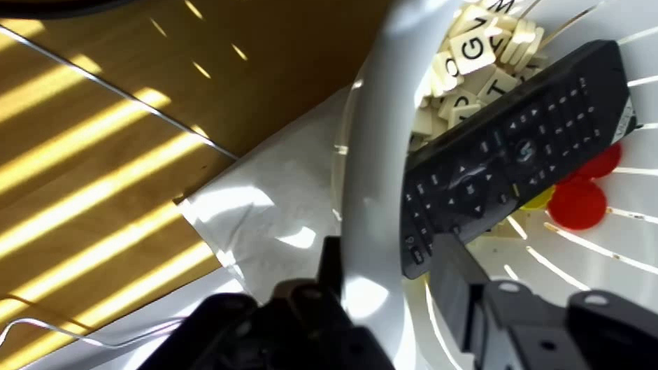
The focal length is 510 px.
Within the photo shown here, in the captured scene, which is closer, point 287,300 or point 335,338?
point 335,338

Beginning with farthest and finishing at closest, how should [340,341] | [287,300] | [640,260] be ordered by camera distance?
[640,260], [287,300], [340,341]

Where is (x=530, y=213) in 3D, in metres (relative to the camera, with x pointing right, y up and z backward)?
(0.121, -0.018, -0.317)

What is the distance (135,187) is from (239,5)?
0.108 metres

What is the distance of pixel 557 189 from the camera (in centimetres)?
31.0

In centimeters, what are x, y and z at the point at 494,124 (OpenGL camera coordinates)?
(8.0, 2.9, -25.5)

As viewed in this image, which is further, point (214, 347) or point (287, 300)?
point (287, 300)

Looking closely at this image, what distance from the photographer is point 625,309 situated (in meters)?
0.120

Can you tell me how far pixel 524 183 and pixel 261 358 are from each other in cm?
19.5

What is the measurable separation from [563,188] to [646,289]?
6.9cm

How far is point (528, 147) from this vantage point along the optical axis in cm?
26.3

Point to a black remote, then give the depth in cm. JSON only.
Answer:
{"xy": [514, 147], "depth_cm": 26.1}

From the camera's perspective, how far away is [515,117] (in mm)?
258

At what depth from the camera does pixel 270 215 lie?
0.284 m

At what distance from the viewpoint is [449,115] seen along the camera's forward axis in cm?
27.3

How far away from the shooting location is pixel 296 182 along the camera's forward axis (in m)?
0.285

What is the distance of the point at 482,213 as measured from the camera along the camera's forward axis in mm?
262

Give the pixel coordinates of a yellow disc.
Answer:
(538, 199)

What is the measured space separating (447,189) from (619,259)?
121 mm
